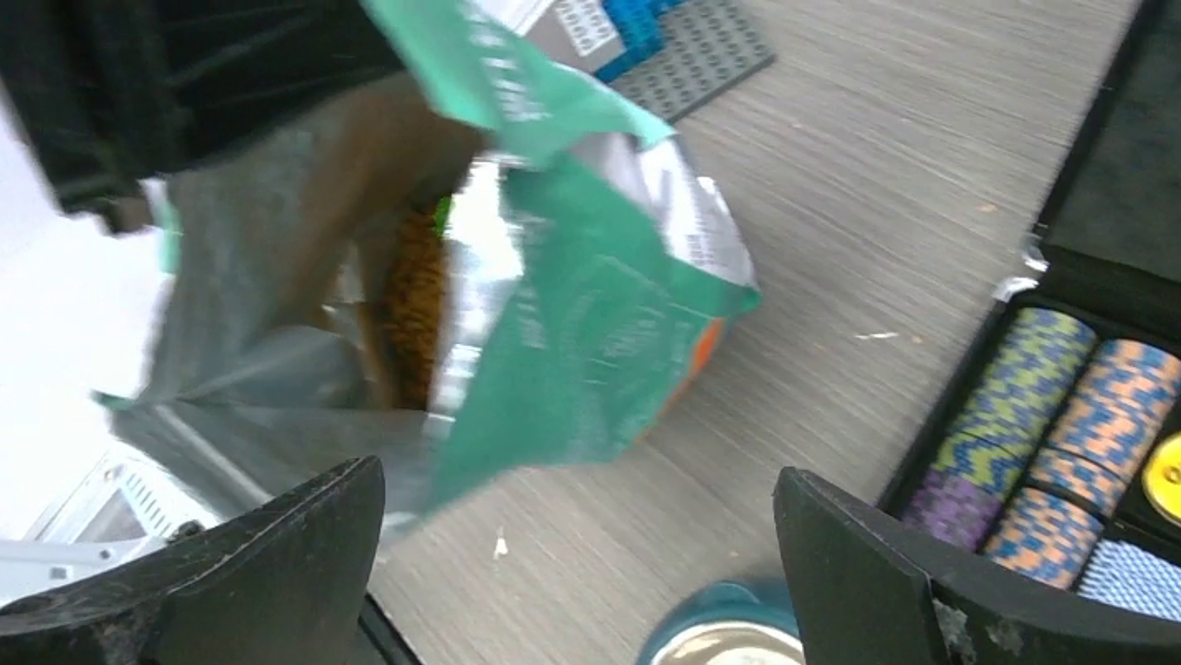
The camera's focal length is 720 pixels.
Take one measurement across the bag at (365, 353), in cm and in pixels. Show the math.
True size ≈ 16.8 cm
Opposite edges: (225, 515), (600, 85)
Apparent size = √((600 − 225)² + (515 − 85)²) = 571 px
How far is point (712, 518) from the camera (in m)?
0.47
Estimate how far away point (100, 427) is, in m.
0.70
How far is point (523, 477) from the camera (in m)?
0.53
